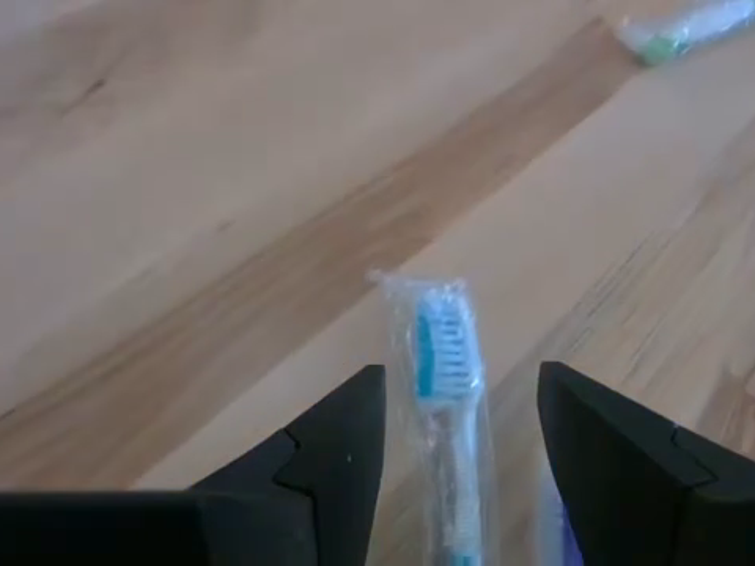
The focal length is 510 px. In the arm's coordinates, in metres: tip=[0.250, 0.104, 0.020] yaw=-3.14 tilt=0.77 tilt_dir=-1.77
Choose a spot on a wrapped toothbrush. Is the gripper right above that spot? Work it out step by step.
Wrapped toothbrush: pixel (442, 354)
Going straight down, the gripper lands at: (442, 399)
Gap right in the image ≈ 0.000 m
Gap up in the image ≈ 0.011 m
Image right, in the arm's axes = (cos(yaw), sin(yaw)) = (cos(-3.14), sin(-3.14)) = (-1.000, -0.002)
Image up, in the arm's axes = (-sin(yaw), cos(yaw)) = (0.002, -1.000)
Move = gap right * image right + gap up * image up = 0.000 * (-1.000, -0.002) + 0.011 * (0.002, -1.000) = (0.000, -0.011) m
Target = tip + move = (0.250, 0.104) + (0.000, -0.011) = (0.250, 0.093) m
Length of the move = sqrt(0.000^2 + (-0.011)^2) = 0.011 m
Lined up (within 0.02 m)? 0.011 < 0.02, so yes
